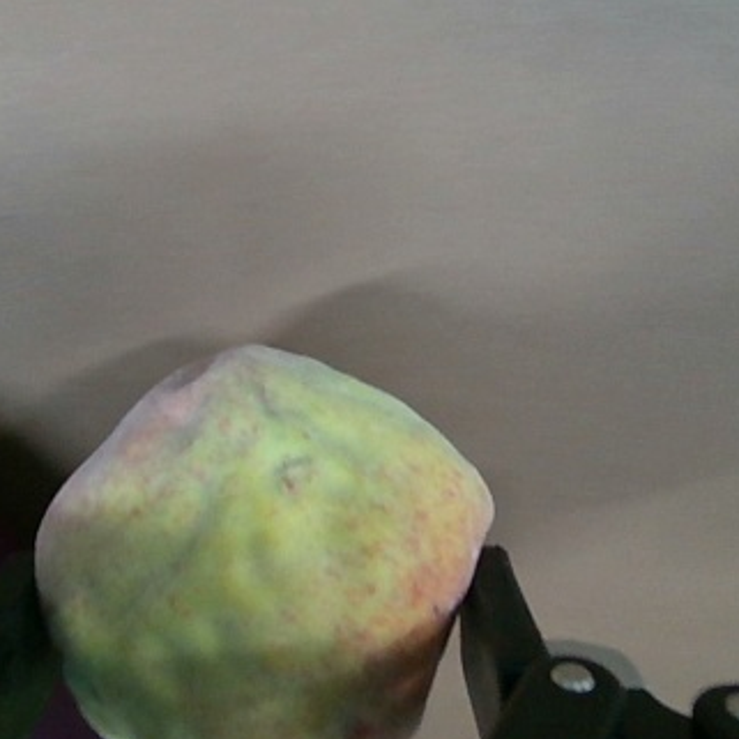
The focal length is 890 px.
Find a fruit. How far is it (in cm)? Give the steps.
Location: (256, 555)
Opposite edges: (100, 449), (421, 704)
Span in pixels = sqrt((421 - 100)^2 + (704 - 449)^2) = 410 px
Actual span ≈ 6.3 cm
Distance = focal length * actual span / span in pixels = 890 * 6.3 / 410 = 13.7 cm
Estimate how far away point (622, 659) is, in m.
0.196
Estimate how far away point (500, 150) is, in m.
0.176
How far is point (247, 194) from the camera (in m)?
0.178
